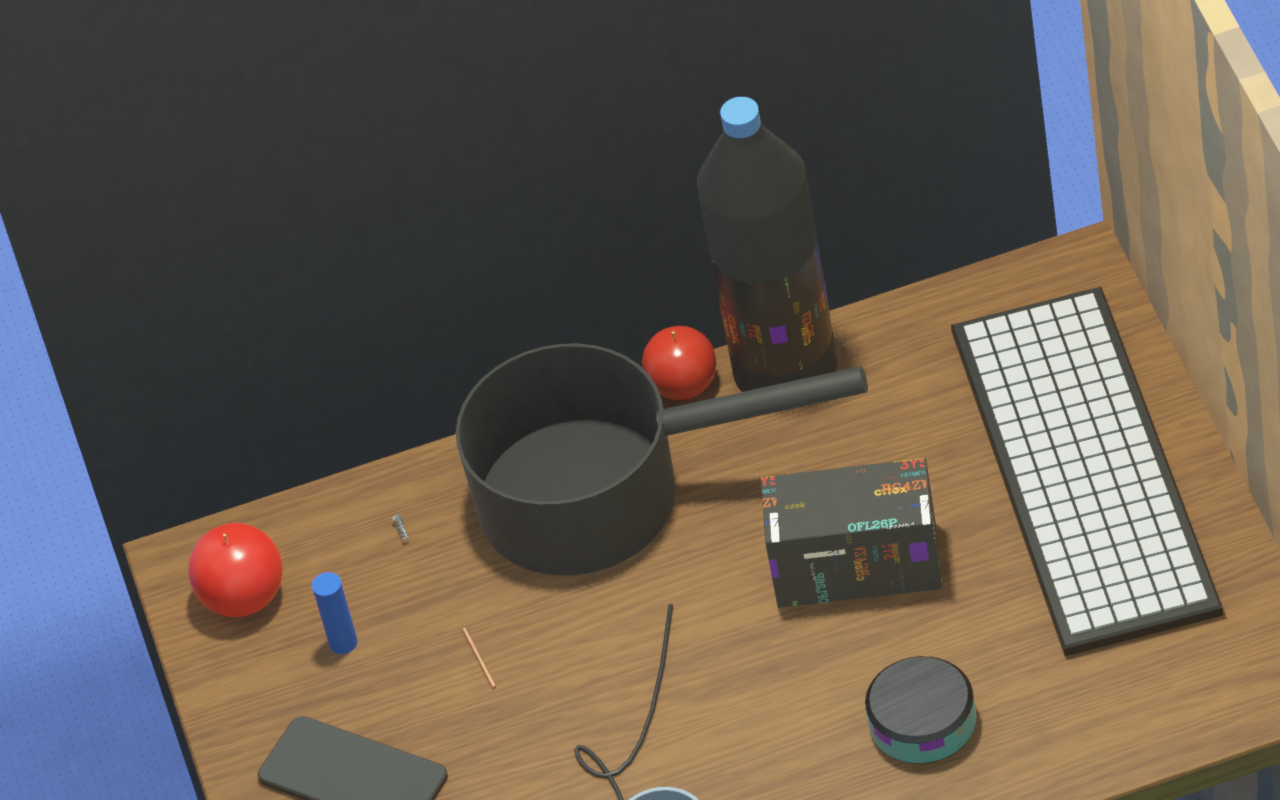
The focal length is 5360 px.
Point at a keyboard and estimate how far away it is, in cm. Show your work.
Position in the image: (1085, 472)
Endpoints: (1009, 497), (1160, 444)
Size in pixels = √((1160 − 1009)² + (497 − 444)²) = 160 px
Physical size ≈ 13.1 cm
Depth = focal length × physical size ÷ size in pixels = 5360 × 13.1 ÷ 160 = 438.9 cm
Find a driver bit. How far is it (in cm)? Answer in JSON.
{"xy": [479, 657], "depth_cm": 431.2}
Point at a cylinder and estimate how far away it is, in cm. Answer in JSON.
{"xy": [334, 613], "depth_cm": 429.8}
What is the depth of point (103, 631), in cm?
528.8
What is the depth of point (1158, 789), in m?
4.151
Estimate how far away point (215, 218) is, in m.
4.543
